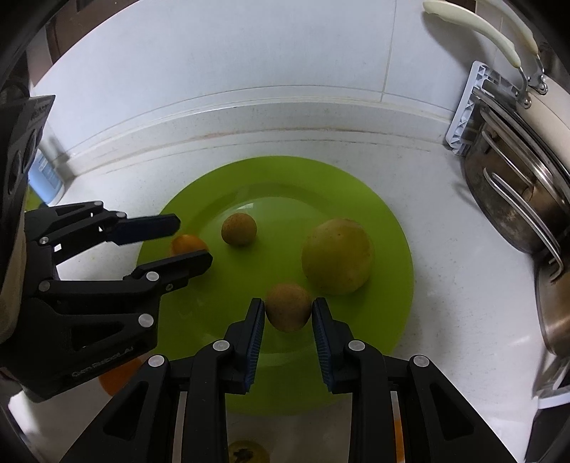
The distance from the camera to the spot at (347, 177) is 19.6 cm.
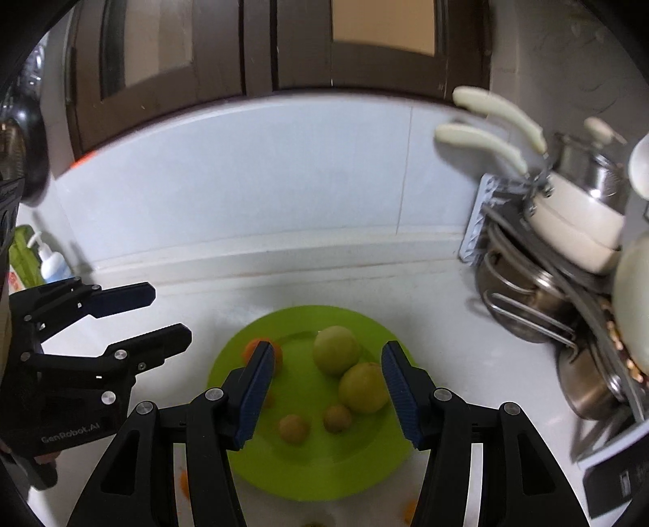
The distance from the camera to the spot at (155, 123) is 25.7 cm.
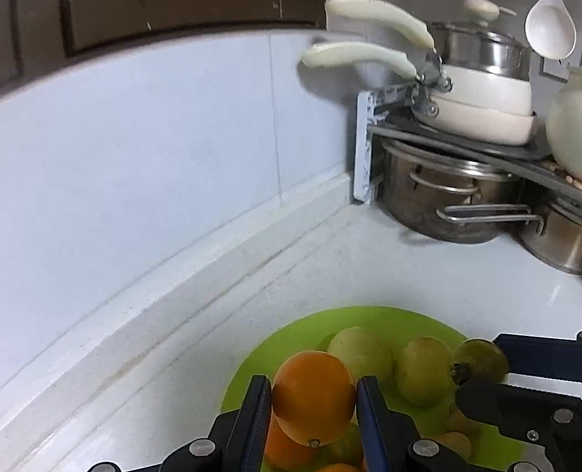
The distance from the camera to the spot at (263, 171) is 36.6 cm.
